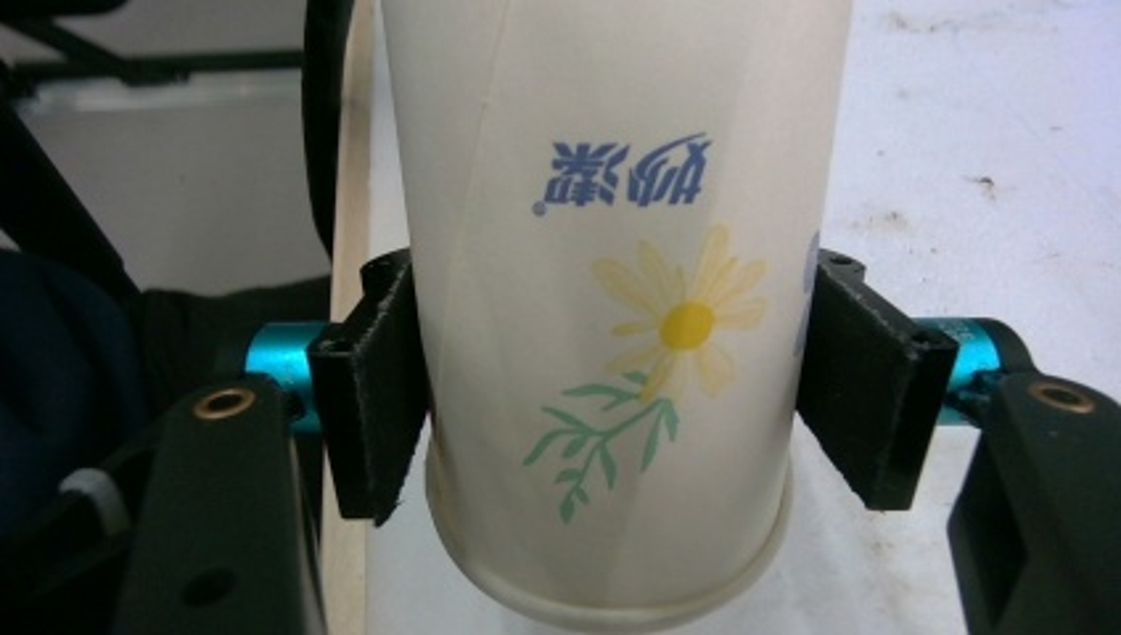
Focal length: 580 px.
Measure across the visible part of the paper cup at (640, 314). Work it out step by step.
True size ≈ 5.7 cm
Edge pixels: (421, 314), (805, 314)
Size in the image = 805 - 421 = 384 px
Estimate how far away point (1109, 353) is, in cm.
19.9
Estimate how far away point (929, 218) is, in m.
0.232
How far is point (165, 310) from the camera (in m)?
0.331
